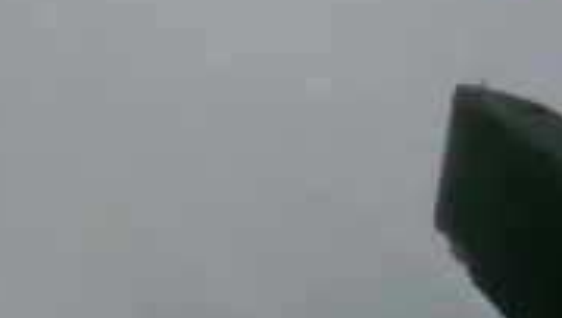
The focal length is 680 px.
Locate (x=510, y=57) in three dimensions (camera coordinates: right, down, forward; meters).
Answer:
(0.104, -0.048, 0.337)

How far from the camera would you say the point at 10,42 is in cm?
28.8

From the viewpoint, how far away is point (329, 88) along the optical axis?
30.3cm

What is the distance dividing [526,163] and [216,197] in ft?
0.556

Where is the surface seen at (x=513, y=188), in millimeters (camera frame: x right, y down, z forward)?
(28, 3, 92)

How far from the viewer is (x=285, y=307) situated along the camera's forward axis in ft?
0.736

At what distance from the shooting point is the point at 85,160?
0.249 metres

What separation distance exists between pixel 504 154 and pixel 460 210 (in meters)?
0.013

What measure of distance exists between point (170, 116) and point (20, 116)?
6.1cm

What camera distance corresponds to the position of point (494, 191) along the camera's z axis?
9.5 centimetres

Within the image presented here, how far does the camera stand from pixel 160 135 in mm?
265

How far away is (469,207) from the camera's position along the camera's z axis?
0.329ft

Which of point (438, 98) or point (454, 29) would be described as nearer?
point (438, 98)

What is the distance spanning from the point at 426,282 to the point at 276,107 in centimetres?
9.1

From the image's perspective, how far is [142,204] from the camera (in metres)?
0.241

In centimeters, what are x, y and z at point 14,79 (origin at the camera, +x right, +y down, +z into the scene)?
(-11.3, -3.3, 27.2)

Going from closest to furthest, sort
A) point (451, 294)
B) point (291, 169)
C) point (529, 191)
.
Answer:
point (529, 191)
point (451, 294)
point (291, 169)

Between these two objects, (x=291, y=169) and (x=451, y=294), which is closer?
(x=451, y=294)

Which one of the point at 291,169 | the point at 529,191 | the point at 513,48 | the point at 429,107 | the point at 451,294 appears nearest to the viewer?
the point at 529,191

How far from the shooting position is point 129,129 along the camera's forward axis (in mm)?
265

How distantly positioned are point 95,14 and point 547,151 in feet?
0.867

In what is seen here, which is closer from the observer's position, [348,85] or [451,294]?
[451,294]

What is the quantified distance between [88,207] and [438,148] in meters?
0.141
